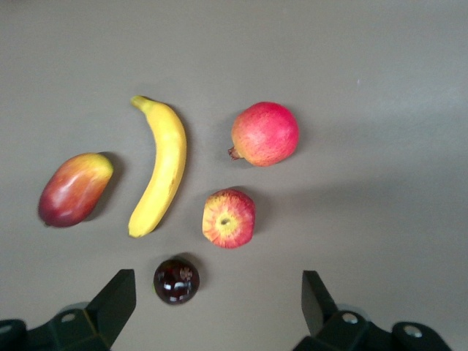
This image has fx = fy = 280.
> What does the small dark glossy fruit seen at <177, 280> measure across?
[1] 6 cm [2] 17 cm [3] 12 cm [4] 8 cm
[1]
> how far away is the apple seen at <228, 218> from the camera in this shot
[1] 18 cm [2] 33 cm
[2]
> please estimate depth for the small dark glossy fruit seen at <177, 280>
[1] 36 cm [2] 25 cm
[1]
